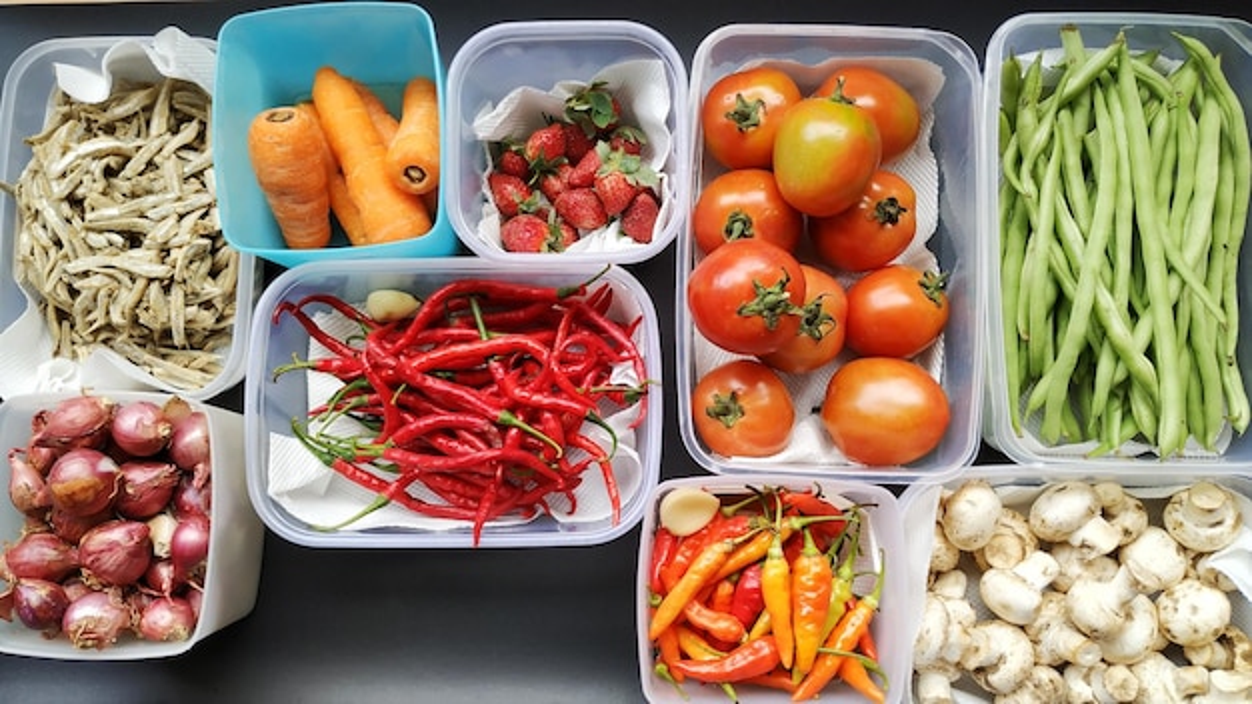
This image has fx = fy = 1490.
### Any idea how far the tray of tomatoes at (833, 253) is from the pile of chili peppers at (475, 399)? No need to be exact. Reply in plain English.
It comes to 0.20m.

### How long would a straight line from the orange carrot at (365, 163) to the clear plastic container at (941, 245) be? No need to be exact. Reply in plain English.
approx 0.31m

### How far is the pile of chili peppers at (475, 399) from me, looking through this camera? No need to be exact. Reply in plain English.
The pile of chili peppers at (475, 399) sits about 0.74m away.

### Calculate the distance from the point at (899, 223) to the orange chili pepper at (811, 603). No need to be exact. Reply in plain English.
Straight line: 0.19m.

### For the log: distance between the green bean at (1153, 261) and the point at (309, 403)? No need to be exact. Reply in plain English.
Roughly 0.43m in a straight line.

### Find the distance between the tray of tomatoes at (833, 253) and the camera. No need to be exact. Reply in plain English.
It's 0.76m away.

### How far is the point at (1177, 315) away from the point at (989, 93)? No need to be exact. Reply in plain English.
0.15m

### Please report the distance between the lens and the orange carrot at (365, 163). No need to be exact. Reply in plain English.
Around 0.76m.

